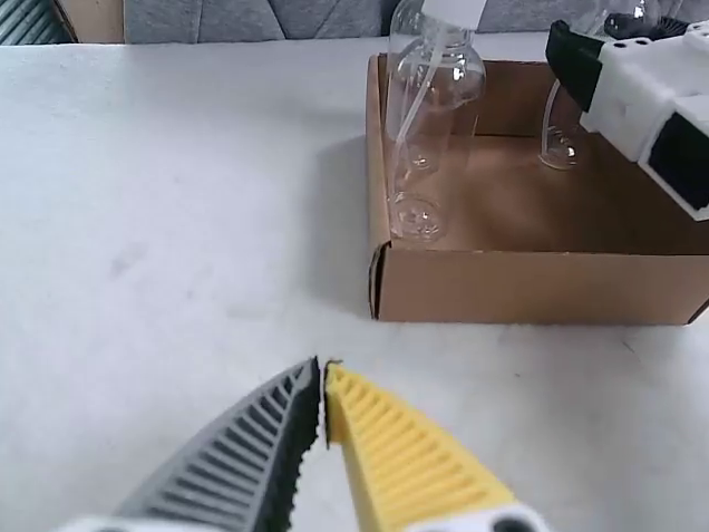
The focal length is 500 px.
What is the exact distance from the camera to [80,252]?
31.9 cm

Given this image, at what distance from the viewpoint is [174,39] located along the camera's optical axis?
20.91 inches

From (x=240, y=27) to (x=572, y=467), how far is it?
49.5cm

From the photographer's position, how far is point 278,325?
0.935 ft

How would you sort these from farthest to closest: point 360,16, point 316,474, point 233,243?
point 360,16 → point 233,243 → point 316,474

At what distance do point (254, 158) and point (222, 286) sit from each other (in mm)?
120

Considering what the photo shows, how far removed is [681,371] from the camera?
0.849 feet

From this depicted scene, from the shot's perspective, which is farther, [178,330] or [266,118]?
[266,118]

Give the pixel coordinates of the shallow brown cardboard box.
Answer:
(533,283)

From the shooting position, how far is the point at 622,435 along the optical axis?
0.785 feet

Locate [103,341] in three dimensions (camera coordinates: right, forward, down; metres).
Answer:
(-0.137, 0.277, 0.041)

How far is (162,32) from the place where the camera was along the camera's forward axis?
20.63 inches

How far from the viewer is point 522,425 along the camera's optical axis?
0.796 feet

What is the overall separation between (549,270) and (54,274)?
28.5cm

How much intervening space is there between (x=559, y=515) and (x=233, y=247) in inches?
9.06

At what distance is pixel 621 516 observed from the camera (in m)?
0.217

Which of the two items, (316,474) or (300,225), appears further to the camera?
(300,225)

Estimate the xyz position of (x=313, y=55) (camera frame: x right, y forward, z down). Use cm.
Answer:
(-3.9, 48.4, -20.2)
